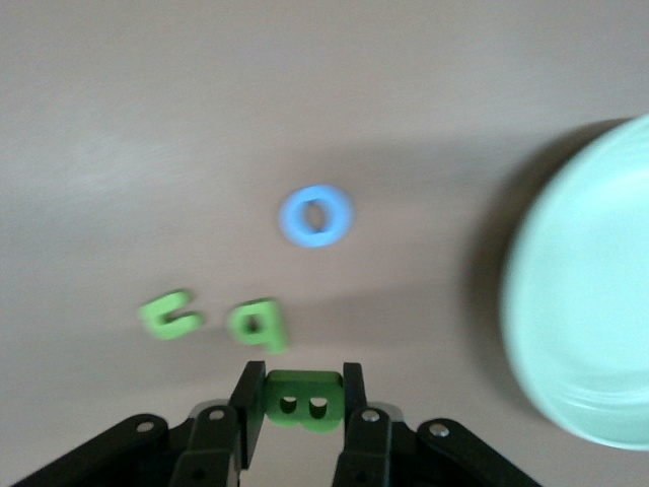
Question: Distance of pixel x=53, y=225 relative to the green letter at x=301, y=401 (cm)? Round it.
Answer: 16

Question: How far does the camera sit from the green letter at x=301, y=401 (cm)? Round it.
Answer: 15

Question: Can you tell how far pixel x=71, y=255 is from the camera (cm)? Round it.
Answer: 21

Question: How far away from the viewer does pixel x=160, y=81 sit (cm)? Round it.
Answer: 20

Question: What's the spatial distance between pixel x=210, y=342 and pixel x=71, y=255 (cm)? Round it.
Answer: 9

